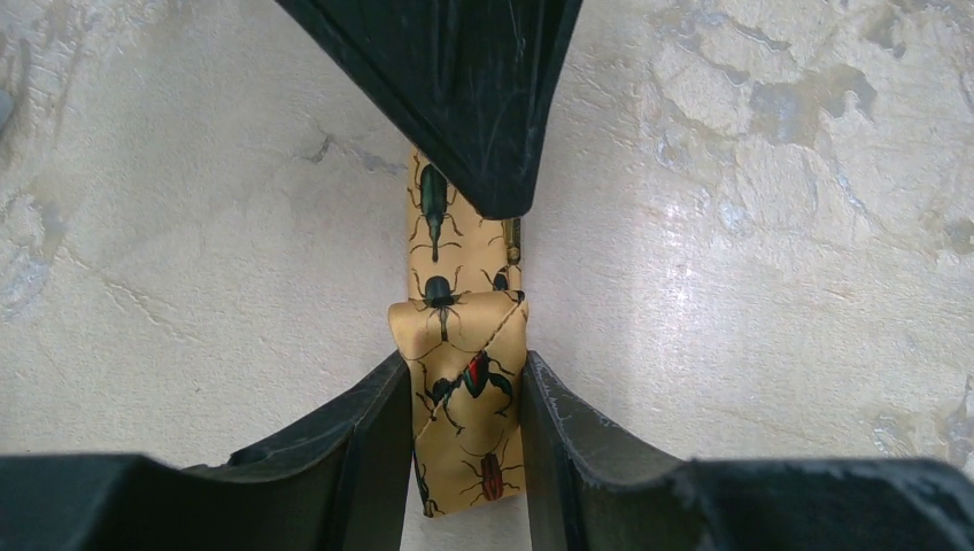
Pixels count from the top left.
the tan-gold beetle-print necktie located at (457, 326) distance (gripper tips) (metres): 0.027
